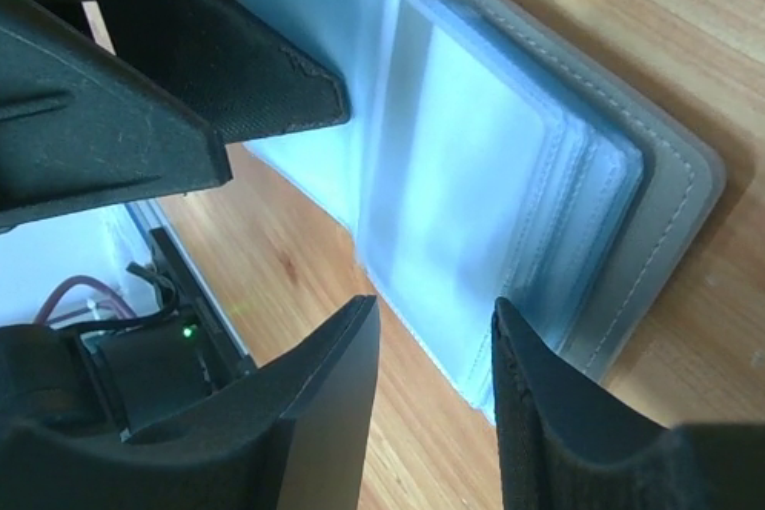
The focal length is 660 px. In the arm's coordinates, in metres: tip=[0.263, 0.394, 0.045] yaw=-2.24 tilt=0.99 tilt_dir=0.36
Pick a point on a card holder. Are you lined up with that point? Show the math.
Card holder: pixel (513, 183)
Going straight down, the gripper lands at: (476, 293)
Error right in the picture ≈ 0.011 m
Error up in the picture ≈ 0.031 m
Picture right, in the arm's axes = (cos(yaw), sin(yaw)) = (cos(-2.24), sin(-2.24)) = (-0.620, -0.784)
Picture up, in the arm's axes = (-sin(yaw), cos(yaw)) = (0.784, -0.620)
Move = error right × picture right + error up × picture up = 0.011 × (-0.620, -0.784) + 0.031 × (0.784, -0.620) = (0.017, -0.028) m
Goal = tip + move = (0.263, 0.394) + (0.017, -0.028) = (0.280, 0.366) m
Distance to move = √(0.017² + (-0.028)²) = 0.033 m
Lined up (within 0.02 m)? 0.033 ≥ 0.02, so no
